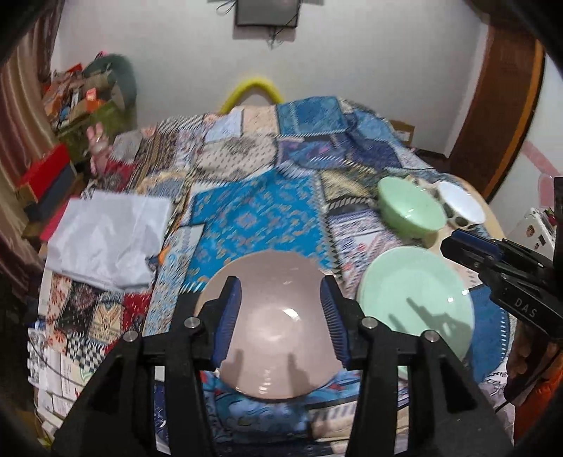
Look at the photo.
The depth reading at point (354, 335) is 2.9 inches.
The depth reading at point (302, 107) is 29.9 inches.
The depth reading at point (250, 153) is 22.9 inches.
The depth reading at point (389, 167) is 22.1 inches.
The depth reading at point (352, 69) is 48.8 inches.
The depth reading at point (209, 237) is 12.2 inches.
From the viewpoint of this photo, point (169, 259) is 13.3 inches away.
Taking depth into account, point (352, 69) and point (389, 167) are 48.5 inches apart.
